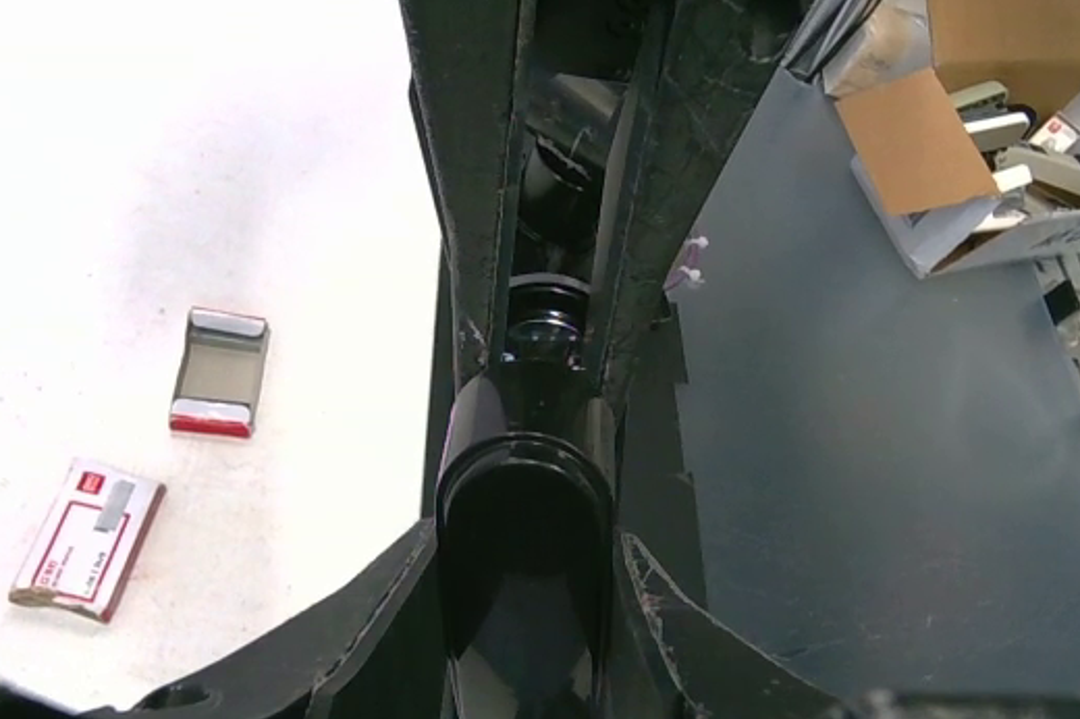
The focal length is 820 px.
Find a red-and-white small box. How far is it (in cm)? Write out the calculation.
Pixel: (94, 528)
Edges: (59, 608), (117, 470)
Size in pixels = √((117 − 59)² + (608 − 470)²) = 150 px
True size ≈ 6.6 cm
Depth = focal length × true size / size in pixels = 820 × 6.6 / 150 = 36.1 cm
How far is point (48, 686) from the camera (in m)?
0.34
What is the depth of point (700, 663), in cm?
8.5
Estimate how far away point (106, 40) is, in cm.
50.2
